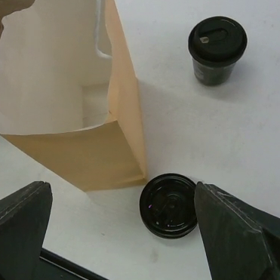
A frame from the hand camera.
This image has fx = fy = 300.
Let's figure out how wide the takeout coffee @ (217, 46) is.

approx. 3.3 inches

hey which is further back, the brown paper bag @ (102, 152) or the takeout coffee @ (217, 46)

the takeout coffee

